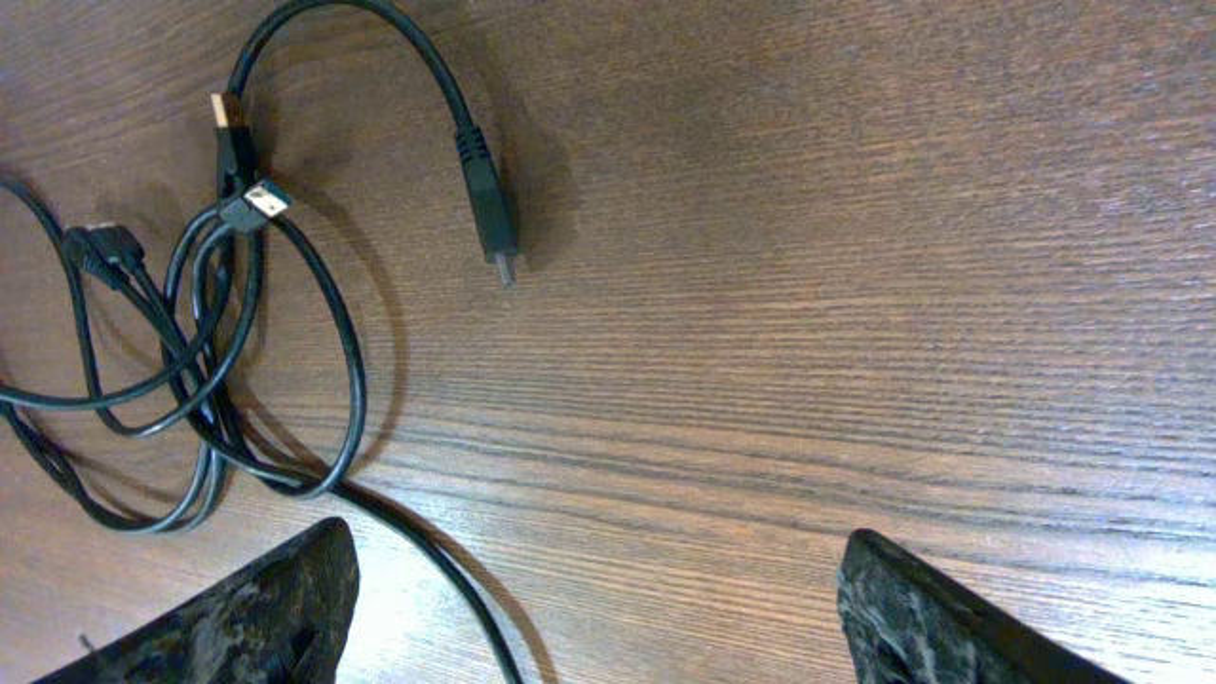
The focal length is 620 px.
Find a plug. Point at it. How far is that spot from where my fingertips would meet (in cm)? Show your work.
Where the fingertips would meet: at (601, 565), depth ≈ 9.5 cm
Plug: at (487, 198), depth ≈ 19.8 cm
Ahead = object depth - fingertip depth = 19.8 - 9.5 = 10.3 cm
Right of the fingertips ≈ -3.7 cm
Down from the fingertips ≈ -8.0 cm
Distance = sqrt(ahead^2 + right^2 + down^2) = sqrt(10.3^2 + (-3.7)^2 + (-8.0)^2) = 13.6 cm
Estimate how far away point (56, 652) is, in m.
0.453
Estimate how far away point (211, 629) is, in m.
0.063
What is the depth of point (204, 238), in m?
0.286
